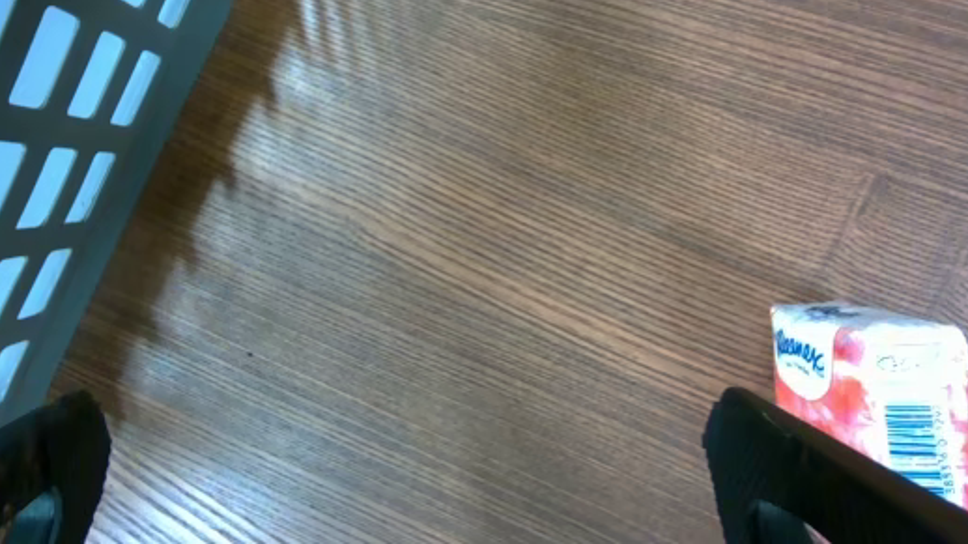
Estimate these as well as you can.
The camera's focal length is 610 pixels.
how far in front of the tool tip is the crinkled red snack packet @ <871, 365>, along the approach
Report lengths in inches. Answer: 2.2 in in the pointing direction.
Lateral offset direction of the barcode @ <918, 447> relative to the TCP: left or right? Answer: My answer: right.
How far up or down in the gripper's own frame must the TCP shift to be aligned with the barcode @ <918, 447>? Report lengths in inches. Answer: In the gripper's frame, the vertical correction needed to align with the barcode @ <918, 447> is 2.1 in down.
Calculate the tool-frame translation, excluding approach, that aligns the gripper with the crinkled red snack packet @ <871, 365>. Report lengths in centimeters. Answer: The gripper should go 12.6 cm right and 3.7 cm down.
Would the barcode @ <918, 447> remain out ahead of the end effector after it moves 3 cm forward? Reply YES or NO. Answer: YES.
